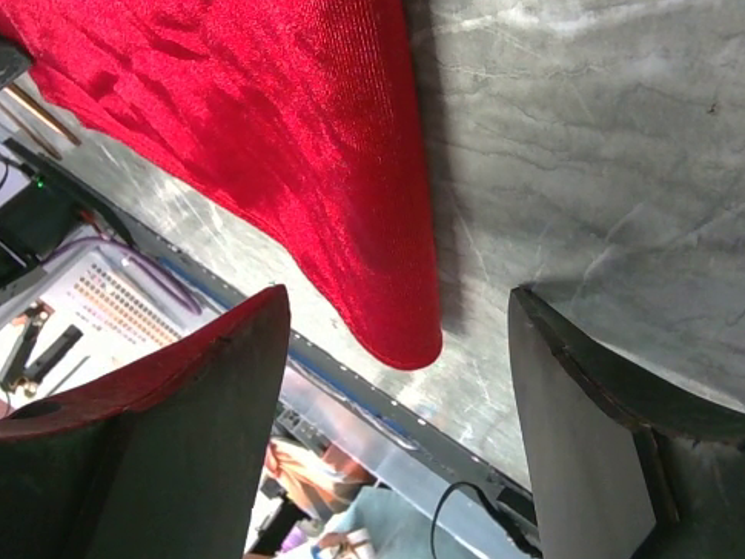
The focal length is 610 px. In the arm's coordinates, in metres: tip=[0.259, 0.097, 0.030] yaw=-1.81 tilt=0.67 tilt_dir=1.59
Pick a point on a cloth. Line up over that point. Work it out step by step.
Cloth: pixel (209, 9)
Where the gripper would land: (431, 261)
Gap right in the picture ≈ -0.066 m
Gap up in the picture ≈ 0.045 m
Picture right, in the arm's axes = (cos(yaw), sin(yaw)) = (cos(-1.81), sin(-1.81)) = (-0.237, -0.972)
Picture up, in the arm's axes = (-sin(yaw), cos(yaw)) = (0.972, -0.237)
Move = gap right × picture right + gap up × picture up = -0.066 × (-0.237, -0.972) + 0.045 × (0.972, -0.237) = (0.059, 0.053) m
Target = tip + move = (0.259, 0.097) + (0.059, 0.053) = (0.318, 0.150) m
Distance to move = √(0.059² + 0.053²) = 0.079 m
Lined up already (within 0.02 m)? 0.079 ≥ 0.02, so no
